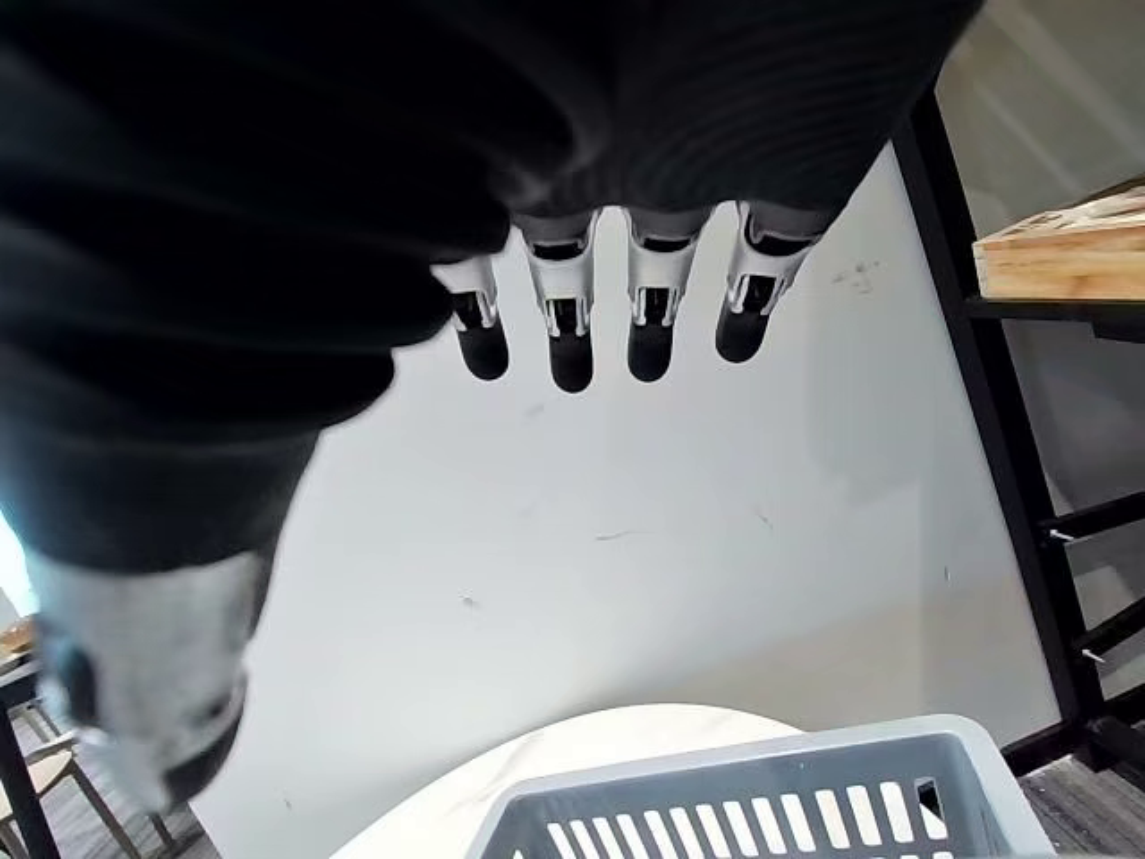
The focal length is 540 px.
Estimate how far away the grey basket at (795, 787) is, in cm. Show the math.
Real size ≈ 23.4 cm
Opposite edges: (510, 787), (1018, 787)
Size in the image = 1018 − 510 = 508 px
Distance from the camera = focal length × real size / size in the image = 540 × 23.4 / 508 = 24.9 cm
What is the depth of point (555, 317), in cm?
16.8
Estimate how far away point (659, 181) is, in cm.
7.0
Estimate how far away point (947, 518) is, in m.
0.659
